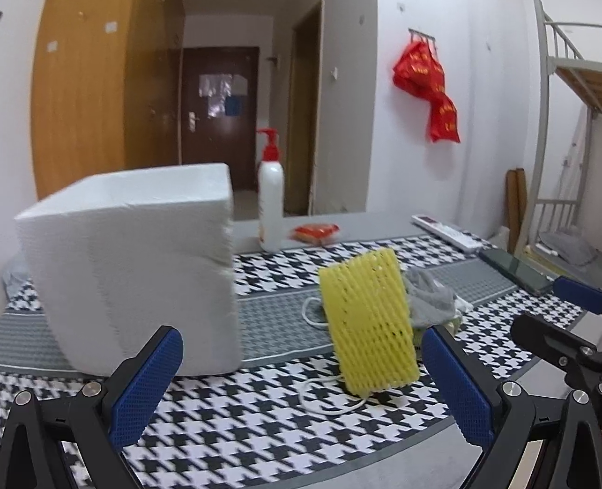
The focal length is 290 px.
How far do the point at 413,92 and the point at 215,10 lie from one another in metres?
3.127

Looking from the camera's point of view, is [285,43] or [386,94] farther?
[285,43]

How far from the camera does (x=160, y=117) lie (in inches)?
82.24

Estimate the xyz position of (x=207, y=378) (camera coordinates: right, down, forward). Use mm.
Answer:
(-84, 121, 232)

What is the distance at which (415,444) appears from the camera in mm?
171

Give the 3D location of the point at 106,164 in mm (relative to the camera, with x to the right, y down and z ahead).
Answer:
(-971, -397, 1163)

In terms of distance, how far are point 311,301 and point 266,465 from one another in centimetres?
21.6

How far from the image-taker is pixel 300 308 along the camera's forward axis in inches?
13.39

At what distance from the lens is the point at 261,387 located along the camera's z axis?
228 mm

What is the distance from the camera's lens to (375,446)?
174 mm

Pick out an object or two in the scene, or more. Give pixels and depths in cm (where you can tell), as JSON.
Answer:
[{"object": "white foam box", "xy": [135, 263], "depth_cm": 17.5}, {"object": "white cord", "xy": [301, 395]}, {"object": "yellow foam net sleeve", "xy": [369, 319]}]

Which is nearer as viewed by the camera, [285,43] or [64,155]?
[64,155]

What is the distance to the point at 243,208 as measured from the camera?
322.3 centimetres

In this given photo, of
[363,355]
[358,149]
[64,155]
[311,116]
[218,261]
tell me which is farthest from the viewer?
[311,116]

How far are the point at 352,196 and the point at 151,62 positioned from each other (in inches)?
65.90

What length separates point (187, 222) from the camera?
176 mm

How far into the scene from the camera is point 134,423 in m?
0.064

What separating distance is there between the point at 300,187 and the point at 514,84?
2.327m
